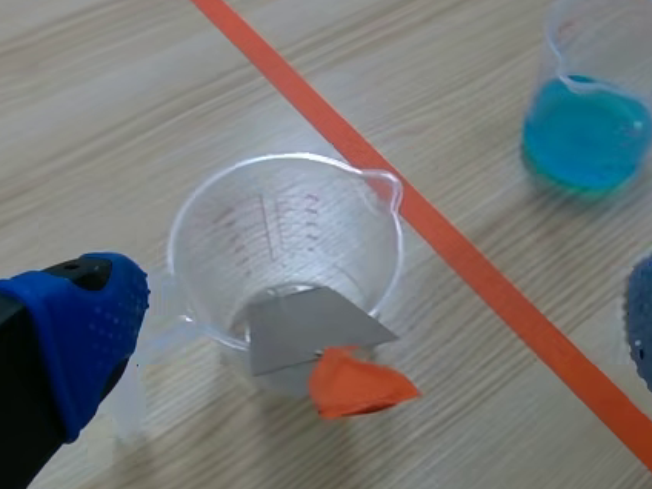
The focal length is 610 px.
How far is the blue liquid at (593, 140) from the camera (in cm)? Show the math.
Real size ≈ 6.8 cm
Endpoints: (526, 118), (643, 157)
Size in the image = √((643 - 526)² + (157 - 118)²) = 123 px
Distance = focal length × real size / size in the image = 610 × 6.8 / 123 = 33.7 cm
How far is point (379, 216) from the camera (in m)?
0.260
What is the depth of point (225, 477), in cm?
27.5
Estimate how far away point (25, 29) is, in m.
0.441
